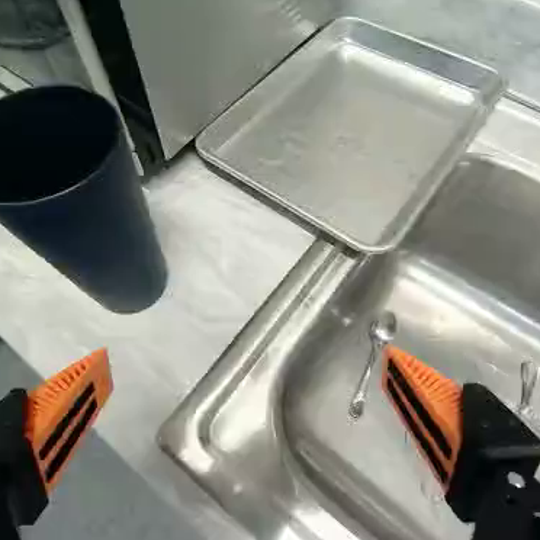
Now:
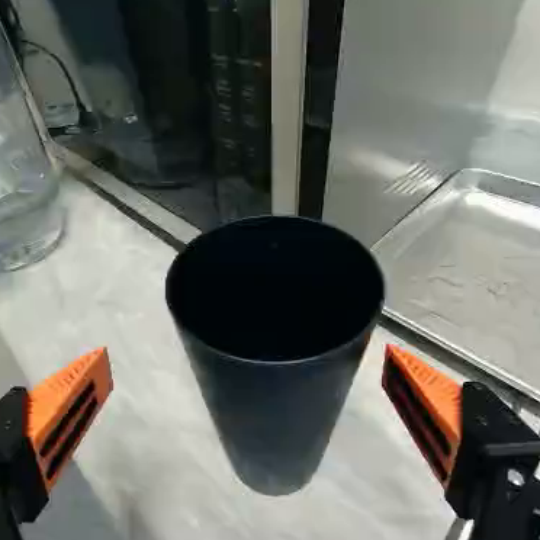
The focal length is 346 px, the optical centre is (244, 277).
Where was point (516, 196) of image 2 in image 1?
[381, 48]
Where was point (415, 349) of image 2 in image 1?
[254, 200]
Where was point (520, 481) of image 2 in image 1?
on the gripper
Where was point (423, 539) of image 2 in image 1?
[226, 327]
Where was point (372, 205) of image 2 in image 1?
[211, 64]
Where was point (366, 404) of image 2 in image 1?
[205, 245]
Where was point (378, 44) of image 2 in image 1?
out of view
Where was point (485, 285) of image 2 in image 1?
[327, 141]
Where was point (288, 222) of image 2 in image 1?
[63, 87]
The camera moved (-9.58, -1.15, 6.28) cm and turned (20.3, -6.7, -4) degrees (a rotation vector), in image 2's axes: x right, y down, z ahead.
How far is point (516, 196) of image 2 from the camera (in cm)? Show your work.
Match in image 1: (381, 48)
Lens distortion: small
Corrected for the turn = (381, 48) rotated by (-20.3, 6.7, 4) degrees = (417, 199)
Disparity in x = 417 - 516 = -99 px
Pixels from centre = 417 - 244 = 173 px
Depth = (focal length * move right - pixels from centre * move ahead) / disparity = (346 * (-9.58) - 173 * 6.28) / (-99) = (-3314.68 - 1086.44) / (-99) = -4401.12 / (-99) = 44.5 cm
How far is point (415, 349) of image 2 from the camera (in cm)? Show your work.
Match in image 1: (254, 200)
Lens distortion: small
Corrected for the turn = (254, 200) rotated by (-20.3, 6.7, 4) degrees = (296, 326)
Disparity in x = 296 - 415 = -119 px
Pixels from centre = 296 - 244 = 52 px
Depth = (focal length * move right - pixels from centre * move ahead) / disparity = (346 * (-9.58) - 52 * 6.28) / (-119) = (-3314.68 - 326.56) / (-119) = -3641.24 / (-119) = 30.6 cm
